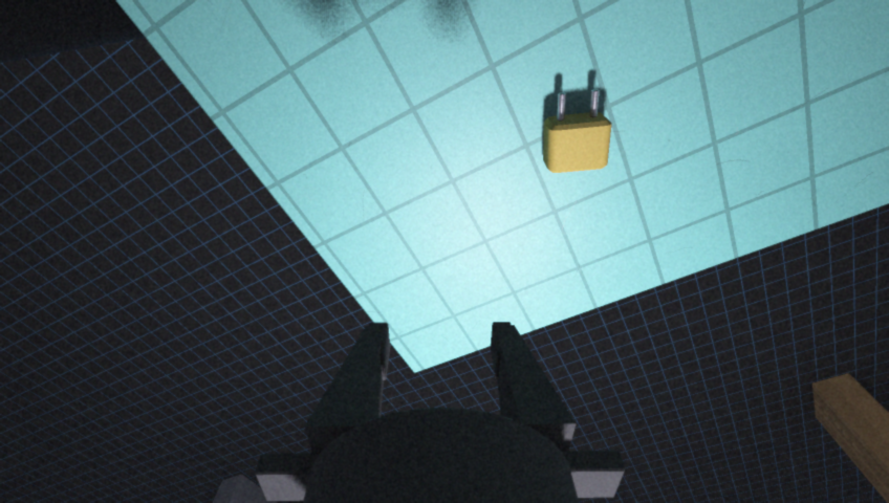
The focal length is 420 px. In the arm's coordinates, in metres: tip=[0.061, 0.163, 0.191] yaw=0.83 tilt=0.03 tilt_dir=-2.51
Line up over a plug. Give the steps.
Plug: pixel (577, 138)
Spot straight below the gripper: (445, 183)
Gap right in the picture ≈ 0.077 m
Gap up in the picture ≈ 0.039 m
Picture right, in the arm's axes = (cos(yaw), sin(yaw)) = (cos(0.83), sin(0.83)) = (0.675, 0.738)
Picture up, in the arm's axes = (-sin(yaw), cos(yaw)) = (-0.738, 0.675)
Move = gap right × picture right + gap up × picture up = 0.077 × (0.675, 0.738) + 0.039 × (-0.738, 0.675) = (0.023, 0.083) m
Goal = tip + move = (0.061, 0.163) + (0.023, 0.083) = (0.084, 0.246) m
Length of the move = √(0.023² + 0.083²) = 0.086 m
Lined up before moving (within 0.02 m)? 0.086 ≥ 0.02, so no
